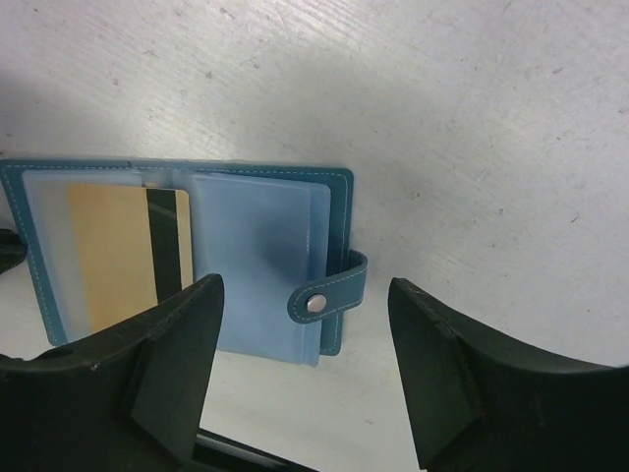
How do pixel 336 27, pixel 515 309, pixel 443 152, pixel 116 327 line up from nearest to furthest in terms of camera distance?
pixel 116 327
pixel 336 27
pixel 443 152
pixel 515 309

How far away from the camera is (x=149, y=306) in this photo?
20.3 centimetres

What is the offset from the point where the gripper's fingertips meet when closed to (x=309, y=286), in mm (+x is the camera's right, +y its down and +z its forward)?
(1, 3, 17)

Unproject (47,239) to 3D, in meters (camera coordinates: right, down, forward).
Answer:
(-0.131, 0.002, 0.190)

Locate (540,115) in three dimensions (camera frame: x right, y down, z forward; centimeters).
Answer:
(10.0, -5.2, 16.8)

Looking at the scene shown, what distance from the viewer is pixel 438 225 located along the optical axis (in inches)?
7.45

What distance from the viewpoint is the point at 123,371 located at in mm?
69

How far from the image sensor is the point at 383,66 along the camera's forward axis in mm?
160

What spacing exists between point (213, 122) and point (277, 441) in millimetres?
201

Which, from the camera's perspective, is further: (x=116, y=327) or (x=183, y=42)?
(x=183, y=42)

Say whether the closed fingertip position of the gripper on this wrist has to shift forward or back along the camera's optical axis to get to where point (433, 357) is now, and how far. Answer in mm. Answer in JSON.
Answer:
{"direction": "back", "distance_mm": 54}

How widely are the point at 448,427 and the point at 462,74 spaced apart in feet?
0.453

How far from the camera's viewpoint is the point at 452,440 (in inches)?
3.26

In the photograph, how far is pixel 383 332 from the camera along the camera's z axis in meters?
0.215

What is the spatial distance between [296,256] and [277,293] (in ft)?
0.079

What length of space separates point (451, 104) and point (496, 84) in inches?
0.79

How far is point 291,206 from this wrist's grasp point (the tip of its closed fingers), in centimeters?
4.6

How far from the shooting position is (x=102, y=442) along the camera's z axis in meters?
0.065

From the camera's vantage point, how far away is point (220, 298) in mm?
144

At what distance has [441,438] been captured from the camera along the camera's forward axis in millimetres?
89

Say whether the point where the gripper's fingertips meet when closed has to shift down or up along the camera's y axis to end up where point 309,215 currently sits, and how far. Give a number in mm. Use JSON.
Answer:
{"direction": "up", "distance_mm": 28}

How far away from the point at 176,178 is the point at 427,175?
0.116m

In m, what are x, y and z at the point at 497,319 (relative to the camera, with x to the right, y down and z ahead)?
(0.102, 0.047, 0.212)

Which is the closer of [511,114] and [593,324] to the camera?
[511,114]

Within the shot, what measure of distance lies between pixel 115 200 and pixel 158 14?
0.083 meters

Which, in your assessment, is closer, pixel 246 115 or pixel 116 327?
pixel 116 327

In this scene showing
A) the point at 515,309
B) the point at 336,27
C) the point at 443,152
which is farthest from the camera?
the point at 515,309
